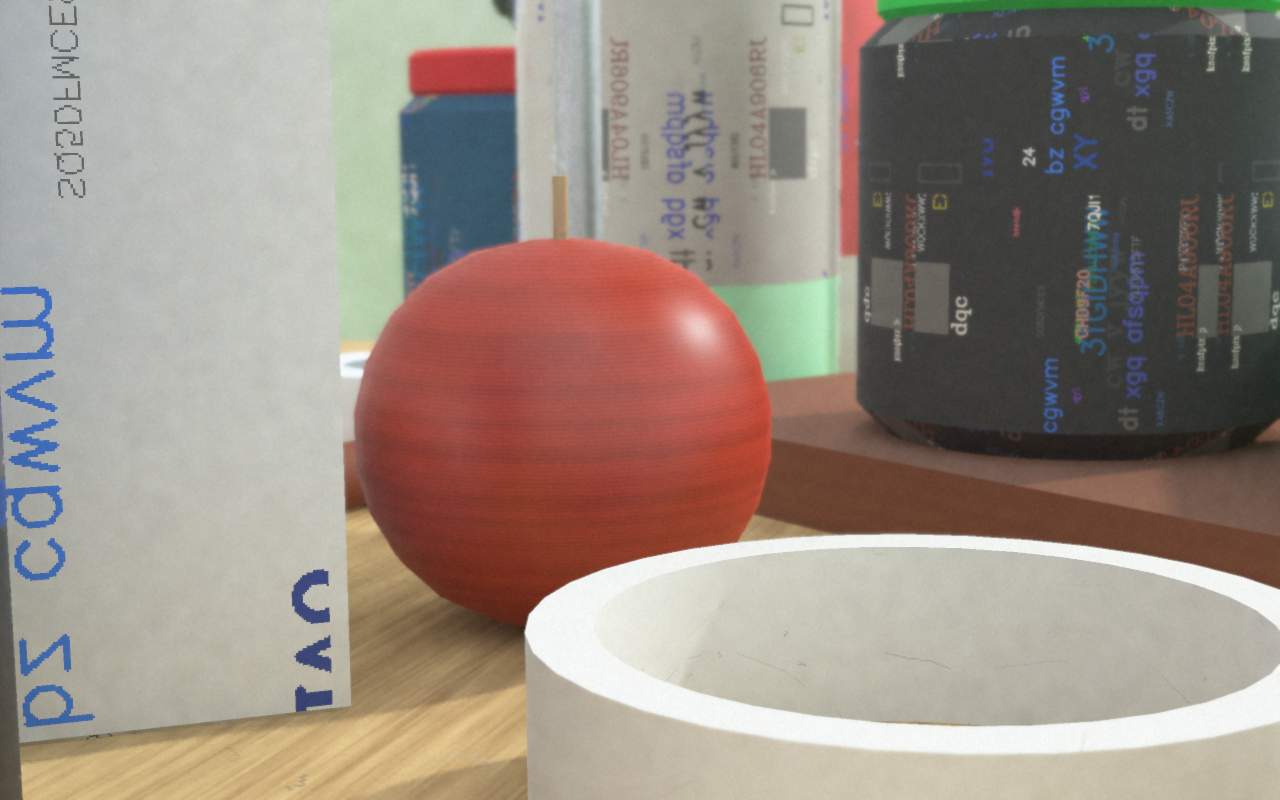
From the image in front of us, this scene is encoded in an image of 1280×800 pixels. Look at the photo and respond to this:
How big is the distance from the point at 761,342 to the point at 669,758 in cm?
30.8

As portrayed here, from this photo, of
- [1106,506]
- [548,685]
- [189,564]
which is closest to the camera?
[548,685]

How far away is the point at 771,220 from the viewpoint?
47.7cm

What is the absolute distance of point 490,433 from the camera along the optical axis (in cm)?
27.0

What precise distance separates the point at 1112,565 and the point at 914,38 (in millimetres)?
148

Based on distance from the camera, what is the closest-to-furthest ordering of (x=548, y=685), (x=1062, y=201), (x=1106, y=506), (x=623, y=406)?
(x=548, y=685)
(x=623, y=406)
(x=1106, y=506)
(x=1062, y=201)

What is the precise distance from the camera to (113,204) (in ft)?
0.780

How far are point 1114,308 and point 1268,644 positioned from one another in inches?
5.50

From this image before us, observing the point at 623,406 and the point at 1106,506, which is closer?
the point at 623,406

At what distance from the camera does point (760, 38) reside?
0.469 m

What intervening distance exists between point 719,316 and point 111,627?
0.102 meters

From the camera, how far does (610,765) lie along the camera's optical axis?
183mm

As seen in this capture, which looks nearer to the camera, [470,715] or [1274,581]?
[470,715]

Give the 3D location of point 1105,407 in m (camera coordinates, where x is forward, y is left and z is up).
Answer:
(0.344, -0.086, -0.001)

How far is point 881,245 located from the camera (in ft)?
1.207

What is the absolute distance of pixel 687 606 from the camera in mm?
238

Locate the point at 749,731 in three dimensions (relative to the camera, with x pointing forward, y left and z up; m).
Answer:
(0.172, -0.010, -0.031)

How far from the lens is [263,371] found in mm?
247

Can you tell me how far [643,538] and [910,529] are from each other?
0.090m

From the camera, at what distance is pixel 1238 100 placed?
0.341 meters

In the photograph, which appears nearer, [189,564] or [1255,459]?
[189,564]

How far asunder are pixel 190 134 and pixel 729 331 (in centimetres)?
9.0

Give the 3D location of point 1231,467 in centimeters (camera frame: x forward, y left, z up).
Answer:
(34.4, -10.9, -1.2)
